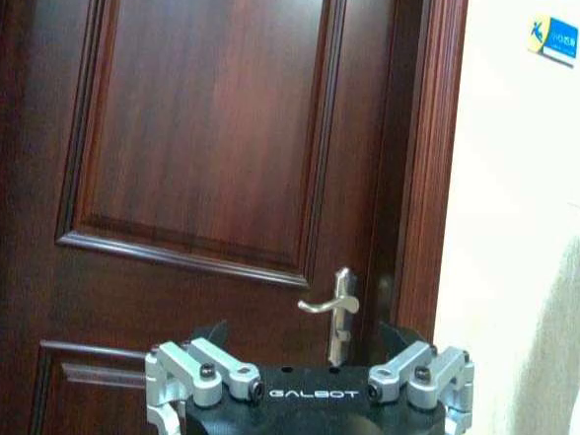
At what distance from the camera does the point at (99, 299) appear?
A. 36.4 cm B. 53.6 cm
B.

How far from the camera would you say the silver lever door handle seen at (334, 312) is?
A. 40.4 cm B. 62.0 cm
B.

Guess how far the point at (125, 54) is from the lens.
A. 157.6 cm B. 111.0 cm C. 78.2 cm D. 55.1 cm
D.

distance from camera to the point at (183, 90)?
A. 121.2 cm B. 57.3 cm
B.

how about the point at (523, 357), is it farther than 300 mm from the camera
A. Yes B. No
A.

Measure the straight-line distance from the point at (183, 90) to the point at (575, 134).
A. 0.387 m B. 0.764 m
B.

